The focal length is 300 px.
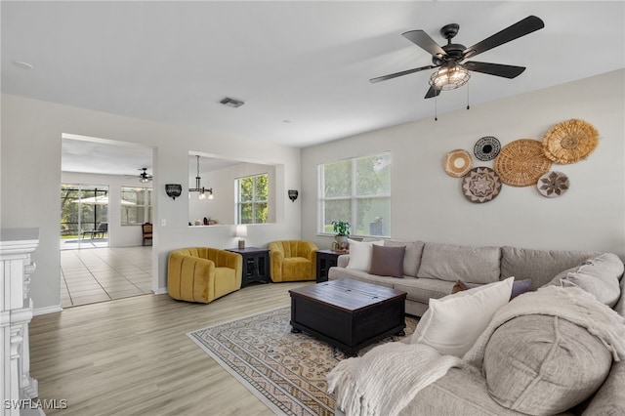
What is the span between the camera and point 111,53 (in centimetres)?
267

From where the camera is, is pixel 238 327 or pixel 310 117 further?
pixel 310 117

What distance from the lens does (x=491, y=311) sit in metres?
1.44

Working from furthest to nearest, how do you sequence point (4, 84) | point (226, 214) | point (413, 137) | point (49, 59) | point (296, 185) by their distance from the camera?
point (226, 214)
point (296, 185)
point (413, 137)
point (4, 84)
point (49, 59)

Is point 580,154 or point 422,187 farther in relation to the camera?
point 422,187

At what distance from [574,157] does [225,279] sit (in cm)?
468

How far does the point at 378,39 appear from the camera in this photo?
8.06 ft

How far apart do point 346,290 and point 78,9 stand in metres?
3.27

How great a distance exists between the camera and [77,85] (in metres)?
3.34

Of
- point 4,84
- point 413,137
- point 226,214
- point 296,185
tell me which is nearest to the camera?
point 4,84

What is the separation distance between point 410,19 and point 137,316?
14.1 feet

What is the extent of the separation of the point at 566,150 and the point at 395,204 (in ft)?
7.39

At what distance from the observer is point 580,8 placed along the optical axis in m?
2.09

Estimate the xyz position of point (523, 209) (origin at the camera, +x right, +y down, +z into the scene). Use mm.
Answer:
(2610, 18, 3643)

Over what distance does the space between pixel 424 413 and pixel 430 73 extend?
3.10 m

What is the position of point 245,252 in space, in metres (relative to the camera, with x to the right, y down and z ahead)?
(-1.19, 0.79, 5.25)

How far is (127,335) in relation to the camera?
3133 millimetres

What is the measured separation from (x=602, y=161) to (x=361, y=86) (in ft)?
8.82

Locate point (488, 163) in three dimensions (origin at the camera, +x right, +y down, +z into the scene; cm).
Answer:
(235, -59, 394)

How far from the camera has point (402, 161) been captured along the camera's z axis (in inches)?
191

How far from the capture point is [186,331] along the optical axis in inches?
127

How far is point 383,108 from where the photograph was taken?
13.5 ft

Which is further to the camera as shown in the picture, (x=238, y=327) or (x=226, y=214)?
(x=226, y=214)
